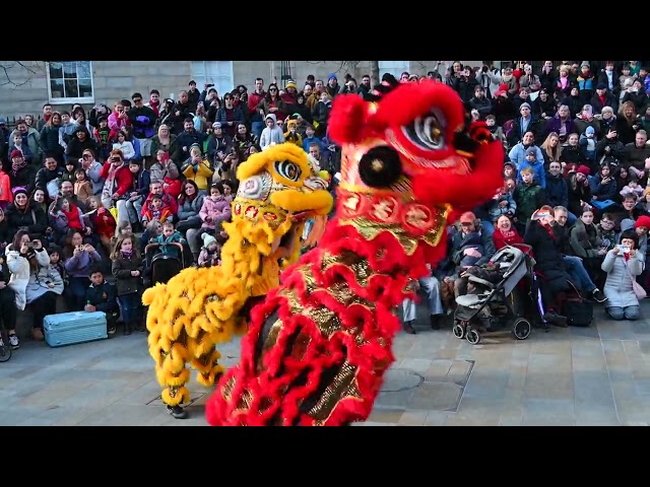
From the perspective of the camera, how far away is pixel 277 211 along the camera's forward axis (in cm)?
566

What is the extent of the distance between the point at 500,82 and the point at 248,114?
19.4 ft

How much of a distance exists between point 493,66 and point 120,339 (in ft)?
43.4

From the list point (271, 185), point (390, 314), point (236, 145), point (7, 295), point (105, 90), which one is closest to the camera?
point (390, 314)

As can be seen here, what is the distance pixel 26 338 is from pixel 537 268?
21.9ft

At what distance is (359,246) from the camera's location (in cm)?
346

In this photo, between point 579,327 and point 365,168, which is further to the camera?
point 579,327

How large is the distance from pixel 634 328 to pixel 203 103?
1002 centimetres

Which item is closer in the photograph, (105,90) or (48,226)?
(48,226)

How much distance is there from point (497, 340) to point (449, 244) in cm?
154

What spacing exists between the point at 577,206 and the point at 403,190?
9.14m

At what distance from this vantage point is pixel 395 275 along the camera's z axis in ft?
11.3

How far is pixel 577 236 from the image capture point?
1031 centimetres

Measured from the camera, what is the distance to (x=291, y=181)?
5.42m

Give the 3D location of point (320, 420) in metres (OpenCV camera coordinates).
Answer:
(-0.02, 0.80, 3.33)

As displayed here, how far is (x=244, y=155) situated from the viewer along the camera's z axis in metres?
13.1

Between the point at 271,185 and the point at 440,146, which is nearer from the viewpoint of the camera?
the point at 440,146

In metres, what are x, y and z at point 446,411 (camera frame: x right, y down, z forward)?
(1.07, 1.48, 6.53)

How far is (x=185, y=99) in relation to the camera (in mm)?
15719

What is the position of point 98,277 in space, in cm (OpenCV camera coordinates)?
(-304, 46, 989)

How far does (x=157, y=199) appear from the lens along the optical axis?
37.0ft

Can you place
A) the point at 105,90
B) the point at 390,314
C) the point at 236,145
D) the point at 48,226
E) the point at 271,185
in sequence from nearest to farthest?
the point at 390,314 < the point at 271,185 < the point at 48,226 < the point at 236,145 < the point at 105,90

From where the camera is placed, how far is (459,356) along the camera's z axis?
8297 mm
